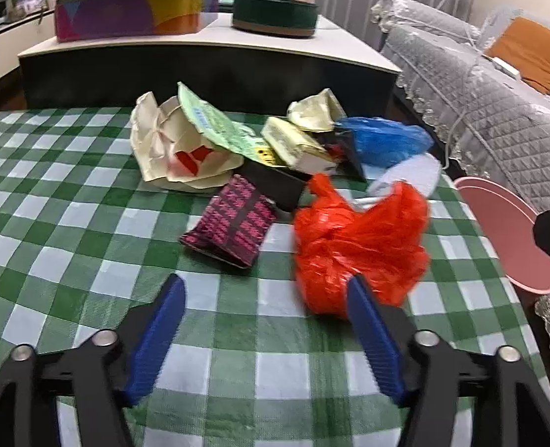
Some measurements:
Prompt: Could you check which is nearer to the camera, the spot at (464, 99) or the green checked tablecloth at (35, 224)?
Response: The green checked tablecloth at (35, 224).

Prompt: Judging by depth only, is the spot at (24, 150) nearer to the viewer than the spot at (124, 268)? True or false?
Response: False.

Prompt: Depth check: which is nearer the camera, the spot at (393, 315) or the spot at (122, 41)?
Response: The spot at (393, 315).

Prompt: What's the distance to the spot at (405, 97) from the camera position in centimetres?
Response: 125.6 cm.

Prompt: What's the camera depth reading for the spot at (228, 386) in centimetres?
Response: 15.9 cm.

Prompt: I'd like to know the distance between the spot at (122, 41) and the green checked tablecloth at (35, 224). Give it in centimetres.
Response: 26.5 cm.

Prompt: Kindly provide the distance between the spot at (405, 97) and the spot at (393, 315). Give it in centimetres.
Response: 144.4 cm.

